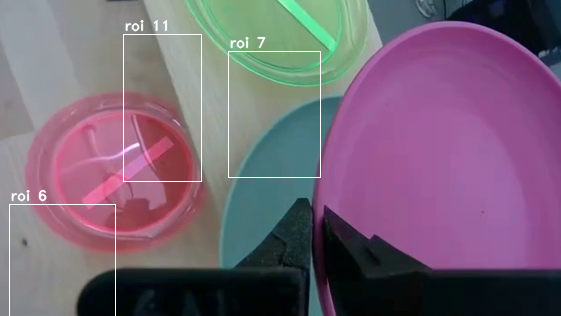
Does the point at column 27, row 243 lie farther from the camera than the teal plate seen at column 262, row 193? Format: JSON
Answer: {"result": true}
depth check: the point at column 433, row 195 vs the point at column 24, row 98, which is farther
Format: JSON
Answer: {"result": "point at column 24, row 98"}
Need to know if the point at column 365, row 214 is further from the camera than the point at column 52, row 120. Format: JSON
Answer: {"result": false}
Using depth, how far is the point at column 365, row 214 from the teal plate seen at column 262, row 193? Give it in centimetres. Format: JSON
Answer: {"result_cm": 7.4}
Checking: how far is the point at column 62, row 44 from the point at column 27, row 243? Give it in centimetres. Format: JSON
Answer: {"result_cm": 18.7}
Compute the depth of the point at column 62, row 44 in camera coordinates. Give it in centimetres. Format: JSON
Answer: {"result_cm": 27.9}
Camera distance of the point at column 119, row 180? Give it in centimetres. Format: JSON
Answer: {"result_cm": 28.4}
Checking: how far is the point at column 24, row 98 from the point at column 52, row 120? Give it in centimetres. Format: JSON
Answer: {"result_cm": 2.8}
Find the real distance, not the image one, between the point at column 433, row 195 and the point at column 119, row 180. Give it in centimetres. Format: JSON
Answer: {"result_cm": 27.5}
